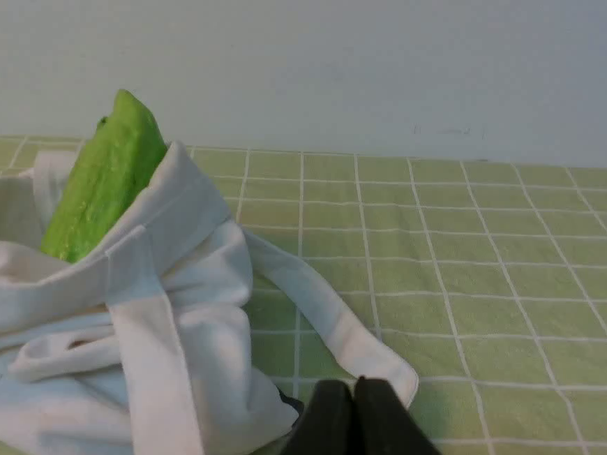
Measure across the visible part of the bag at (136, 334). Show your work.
Actual span ≈ 14.0 cm
Endpoints: (25, 452), (239, 227)
Span in the image = √((239 - 25)² + (452 - 227)²) = 311 px
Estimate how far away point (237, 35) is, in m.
0.501
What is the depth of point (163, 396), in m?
0.237
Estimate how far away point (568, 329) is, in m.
0.400
